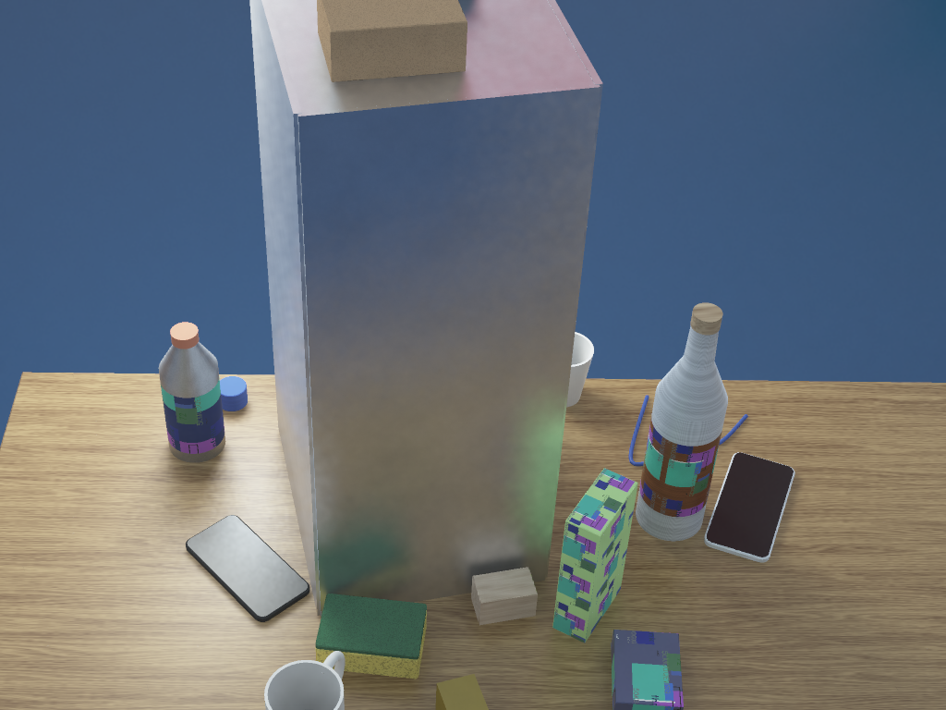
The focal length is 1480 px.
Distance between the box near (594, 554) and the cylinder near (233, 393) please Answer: 0.53 metres
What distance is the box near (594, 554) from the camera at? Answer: 1.45 metres
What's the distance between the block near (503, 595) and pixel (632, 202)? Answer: 1.85 metres
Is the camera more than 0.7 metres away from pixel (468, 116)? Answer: Yes
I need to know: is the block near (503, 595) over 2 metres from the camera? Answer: No
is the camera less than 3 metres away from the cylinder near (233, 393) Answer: Yes
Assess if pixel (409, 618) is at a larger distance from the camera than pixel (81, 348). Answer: No
